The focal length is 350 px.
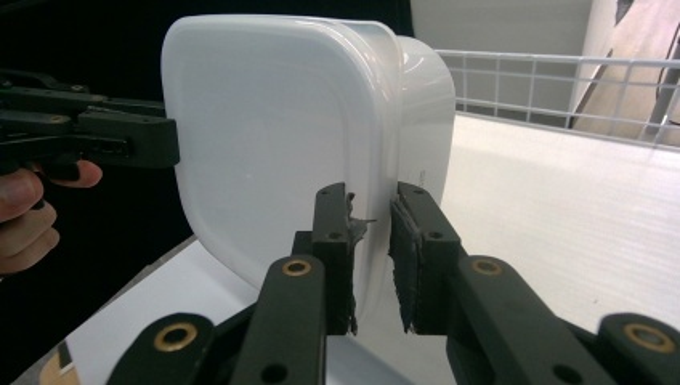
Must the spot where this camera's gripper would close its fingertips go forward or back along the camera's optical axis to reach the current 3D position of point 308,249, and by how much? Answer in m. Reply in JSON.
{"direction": "back", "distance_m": 0.033}

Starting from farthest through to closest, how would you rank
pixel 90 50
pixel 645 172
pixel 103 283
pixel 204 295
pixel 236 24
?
1. pixel 103 283
2. pixel 90 50
3. pixel 204 295
4. pixel 645 172
5. pixel 236 24

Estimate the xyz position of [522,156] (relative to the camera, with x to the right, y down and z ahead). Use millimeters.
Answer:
(124, -24, 236)

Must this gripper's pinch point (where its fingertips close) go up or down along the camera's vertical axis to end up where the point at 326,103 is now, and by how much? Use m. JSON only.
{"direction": "up", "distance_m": 0.034}

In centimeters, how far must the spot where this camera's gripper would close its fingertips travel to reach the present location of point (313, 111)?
3.7

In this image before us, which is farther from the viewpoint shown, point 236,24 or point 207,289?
point 207,289

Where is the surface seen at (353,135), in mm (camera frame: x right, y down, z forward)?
(4, -16, 101)

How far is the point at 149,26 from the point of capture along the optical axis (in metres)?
0.962

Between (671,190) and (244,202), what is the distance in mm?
228

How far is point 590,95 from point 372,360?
6.104ft

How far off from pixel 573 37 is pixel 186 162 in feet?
5.481

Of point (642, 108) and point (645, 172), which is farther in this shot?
point (642, 108)

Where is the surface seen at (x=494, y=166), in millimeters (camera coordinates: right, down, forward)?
(105, -18, 235)

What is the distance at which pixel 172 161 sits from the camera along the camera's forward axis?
0.176 meters

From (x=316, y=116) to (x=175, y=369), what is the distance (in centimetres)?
8.3

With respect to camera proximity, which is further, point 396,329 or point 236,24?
point 396,329

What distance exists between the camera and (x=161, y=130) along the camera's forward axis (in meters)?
0.160

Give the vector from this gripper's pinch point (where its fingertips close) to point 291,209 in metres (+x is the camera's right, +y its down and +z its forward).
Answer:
(-0.030, 0.001, 0.041)

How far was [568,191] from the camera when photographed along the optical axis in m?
0.203

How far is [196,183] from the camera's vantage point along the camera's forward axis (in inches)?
7.66

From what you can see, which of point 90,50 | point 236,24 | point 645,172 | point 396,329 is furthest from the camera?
point 90,50

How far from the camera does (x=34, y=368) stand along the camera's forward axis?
1157mm

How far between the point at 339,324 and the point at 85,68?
1.112 m

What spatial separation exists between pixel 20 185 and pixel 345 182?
15.9cm

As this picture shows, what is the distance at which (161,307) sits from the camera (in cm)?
47.6

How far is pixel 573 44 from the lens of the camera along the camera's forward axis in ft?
4.557

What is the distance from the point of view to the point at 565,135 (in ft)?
0.798
